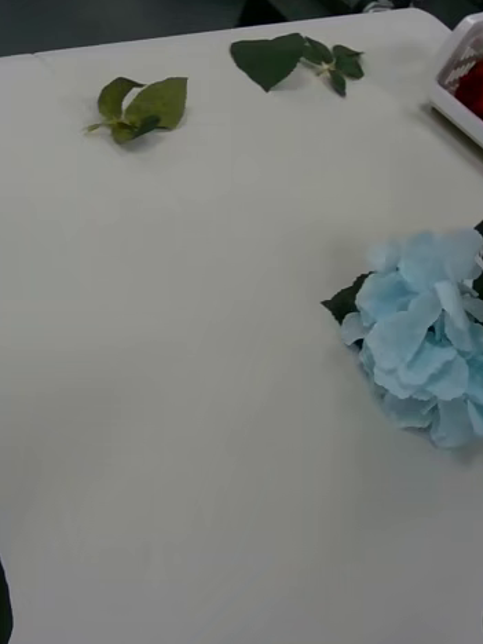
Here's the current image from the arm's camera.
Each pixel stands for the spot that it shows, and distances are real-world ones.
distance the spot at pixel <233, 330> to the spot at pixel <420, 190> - 13.8 inches
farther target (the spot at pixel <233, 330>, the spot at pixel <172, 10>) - The spot at pixel <172, 10>
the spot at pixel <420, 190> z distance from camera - 24.4 inches
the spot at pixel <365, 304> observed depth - 16.6 inches
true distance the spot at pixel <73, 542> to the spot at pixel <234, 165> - 13.8 inches
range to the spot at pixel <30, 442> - 11.5 inches
